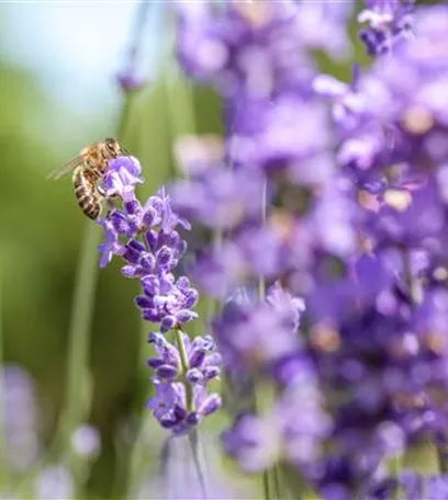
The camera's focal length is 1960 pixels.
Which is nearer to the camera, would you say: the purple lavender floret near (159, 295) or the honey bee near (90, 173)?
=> the purple lavender floret
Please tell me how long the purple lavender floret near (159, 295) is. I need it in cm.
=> 3.2 cm
